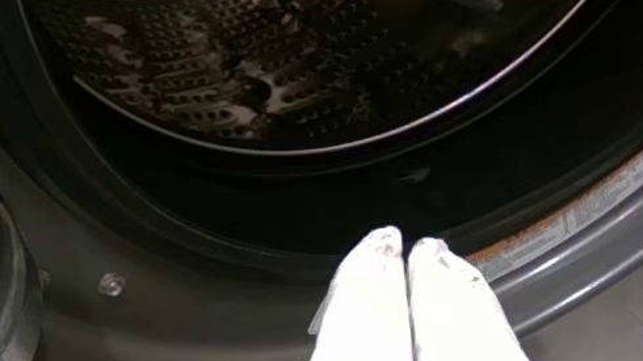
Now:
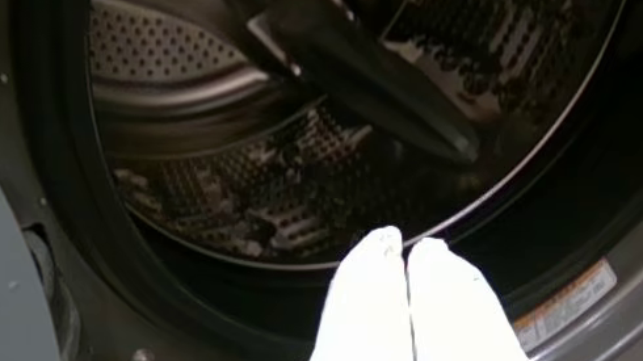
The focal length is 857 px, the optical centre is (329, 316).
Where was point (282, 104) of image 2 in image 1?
out of view
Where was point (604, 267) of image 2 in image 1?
out of view
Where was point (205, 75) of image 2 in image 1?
out of view
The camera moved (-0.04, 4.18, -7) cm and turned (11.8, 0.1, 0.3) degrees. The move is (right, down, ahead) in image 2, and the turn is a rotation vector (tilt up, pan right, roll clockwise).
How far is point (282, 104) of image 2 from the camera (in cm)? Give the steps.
In image 1: out of view, so can't triangulate
Depth ≈ 90.6 cm
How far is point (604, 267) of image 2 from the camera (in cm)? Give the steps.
In image 1: out of view, so can't triangulate
Depth ≈ 59.1 cm
